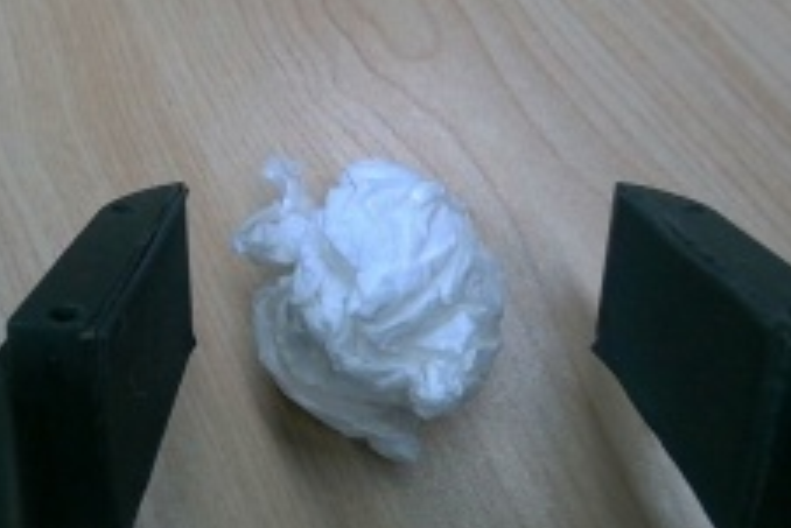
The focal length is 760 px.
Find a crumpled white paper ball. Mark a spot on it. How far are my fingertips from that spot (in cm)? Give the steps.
Where the fingertips would meet: at (394, 232), depth ≈ 11.2 cm
Crumpled white paper ball: at (383, 302), depth ≈ 9.1 cm
Ahead = object depth - fingertip depth = 9.1 - 11.2 = -2.1 cm
Right of the fingertips ≈ -0.3 cm
Down from the fingertips ≈ 0.7 cm
Total distance = √(ahead² + right² + down²) = √((-2.1)² + (-0.3)² + 0.7²) = 2.2 cm
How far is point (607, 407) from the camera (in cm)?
11.1
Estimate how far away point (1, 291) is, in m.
0.126
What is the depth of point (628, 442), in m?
0.108
